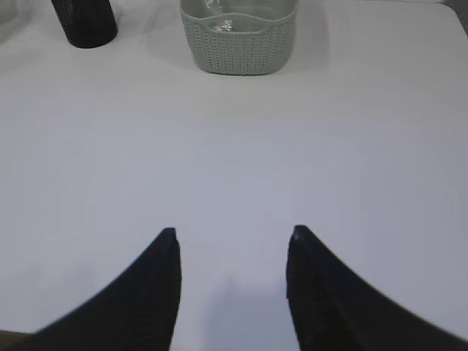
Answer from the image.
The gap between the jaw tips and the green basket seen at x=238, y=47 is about 38.1 cm.
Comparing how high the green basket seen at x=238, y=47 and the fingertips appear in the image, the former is higher.
